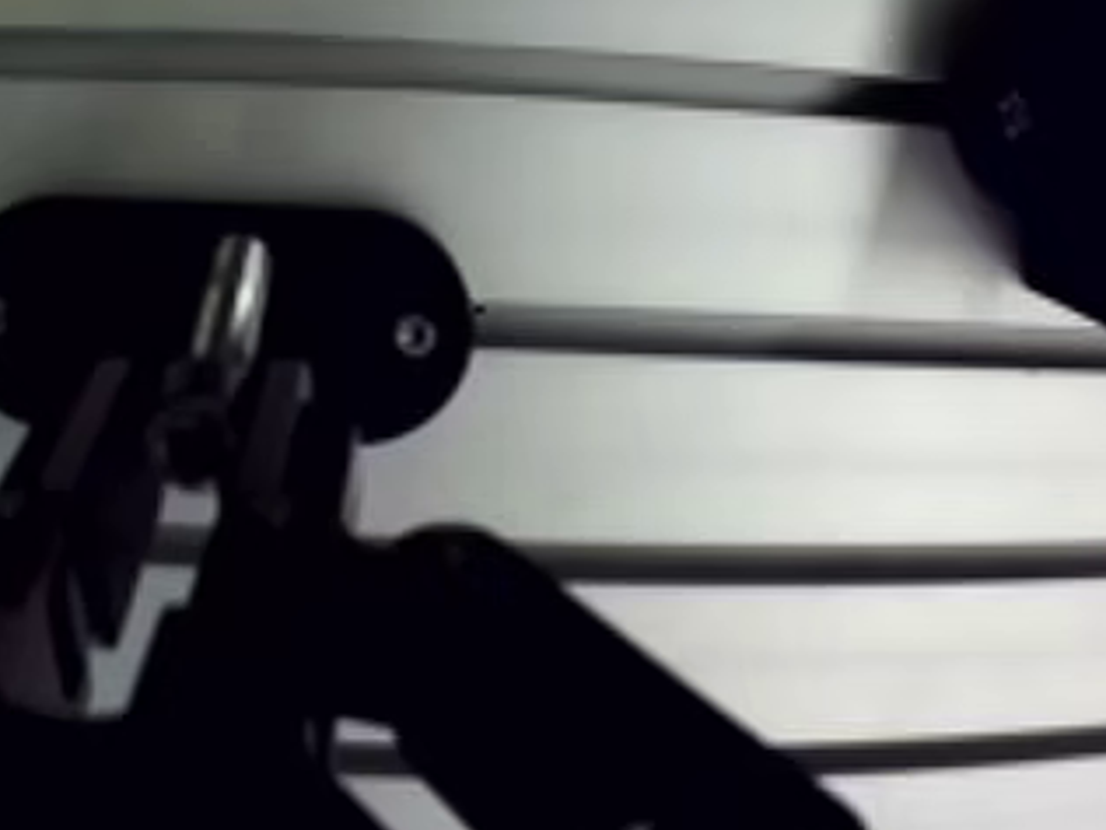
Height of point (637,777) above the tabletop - 169 millimetres.
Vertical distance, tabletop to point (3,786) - 176 millimetres.
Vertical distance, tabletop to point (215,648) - 155 millimetres.
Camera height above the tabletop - 257 millimetres.
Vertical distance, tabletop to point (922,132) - 0 millimetres.
